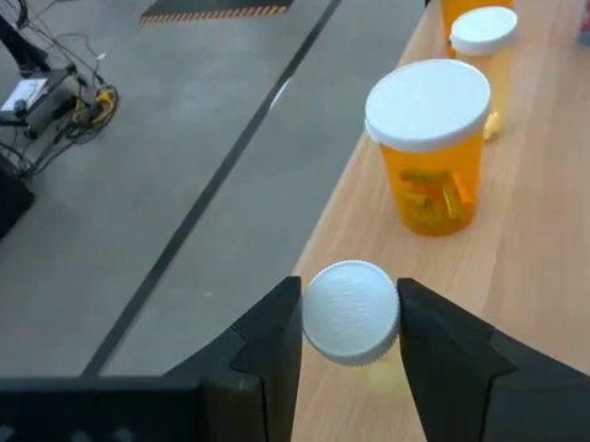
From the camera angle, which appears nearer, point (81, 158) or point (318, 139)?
point (318, 139)

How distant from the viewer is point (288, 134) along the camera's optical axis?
1804 millimetres

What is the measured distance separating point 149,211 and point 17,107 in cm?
155.5

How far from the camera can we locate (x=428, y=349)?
3.15 inches

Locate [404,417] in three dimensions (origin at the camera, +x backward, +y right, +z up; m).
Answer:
(-0.145, 0.041, -0.073)

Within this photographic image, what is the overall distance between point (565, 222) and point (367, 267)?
0.12m

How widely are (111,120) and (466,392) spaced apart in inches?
106.21

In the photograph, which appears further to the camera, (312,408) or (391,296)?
(312,408)

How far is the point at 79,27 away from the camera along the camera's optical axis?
3.54m

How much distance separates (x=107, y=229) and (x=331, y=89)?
3.999ft

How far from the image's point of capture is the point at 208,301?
4.633 ft

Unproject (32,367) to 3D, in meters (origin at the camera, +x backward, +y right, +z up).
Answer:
(-1.501, -0.967, -0.542)

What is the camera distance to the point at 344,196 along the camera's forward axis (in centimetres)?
21.5

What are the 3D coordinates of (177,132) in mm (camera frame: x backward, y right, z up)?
(-2118, -608, 463)

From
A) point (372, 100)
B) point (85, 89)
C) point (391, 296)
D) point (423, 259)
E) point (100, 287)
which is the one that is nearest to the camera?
point (391, 296)

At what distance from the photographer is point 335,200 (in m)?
0.22

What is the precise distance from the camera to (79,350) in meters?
1.48

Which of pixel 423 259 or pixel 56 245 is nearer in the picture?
pixel 423 259

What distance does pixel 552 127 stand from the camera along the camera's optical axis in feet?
0.65

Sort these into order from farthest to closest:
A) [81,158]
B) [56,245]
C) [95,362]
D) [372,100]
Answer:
[81,158] > [56,245] > [95,362] > [372,100]

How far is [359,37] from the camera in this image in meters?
2.08

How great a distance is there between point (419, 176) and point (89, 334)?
1.64 meters

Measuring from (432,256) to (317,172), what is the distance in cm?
143.7
